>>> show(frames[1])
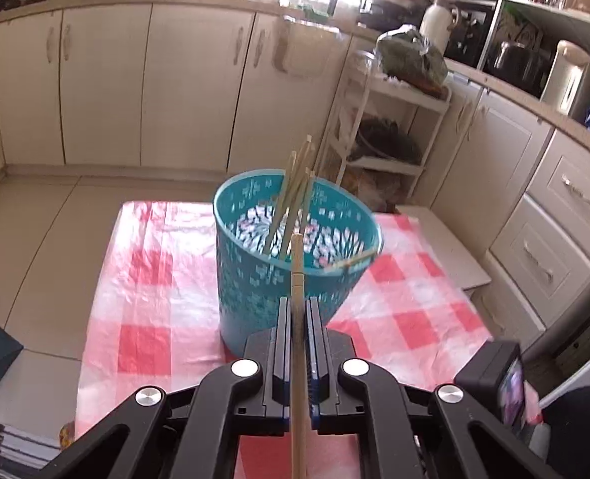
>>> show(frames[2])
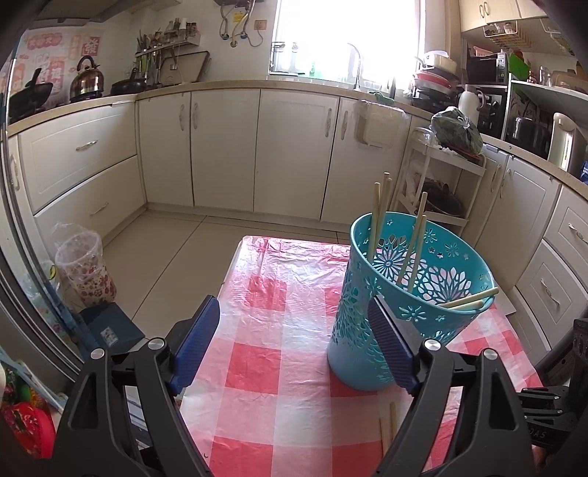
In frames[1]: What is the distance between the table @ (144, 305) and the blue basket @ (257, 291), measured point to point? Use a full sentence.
The table @ (144, 305) and the blue basket @ (257, 291) sit about 17.2 centimeters from each other.
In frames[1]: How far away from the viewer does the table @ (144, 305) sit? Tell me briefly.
From the lens, the table @ (144, 305) is about 30.8 centimeters away.
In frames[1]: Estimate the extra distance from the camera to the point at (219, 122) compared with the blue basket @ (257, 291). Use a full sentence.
How much farther the point at (219, 122) is than the blue basket @ (257, 291) from the camera: 89.6 centimeters.
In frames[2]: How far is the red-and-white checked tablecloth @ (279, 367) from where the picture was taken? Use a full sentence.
The distance from the camera to the red-and-white checked tablecloth @ (279, 367) comes out to 21.8 centimeters.
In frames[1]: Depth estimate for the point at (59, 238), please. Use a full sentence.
The distance between the lens and the point at (59, 238) is 84.8 centimeters.
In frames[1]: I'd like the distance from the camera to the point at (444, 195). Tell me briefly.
The depth of the point at (444, 195) is 106.3 centimeters.
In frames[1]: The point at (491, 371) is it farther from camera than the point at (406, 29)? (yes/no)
No
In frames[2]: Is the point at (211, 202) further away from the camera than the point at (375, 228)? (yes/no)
Yes
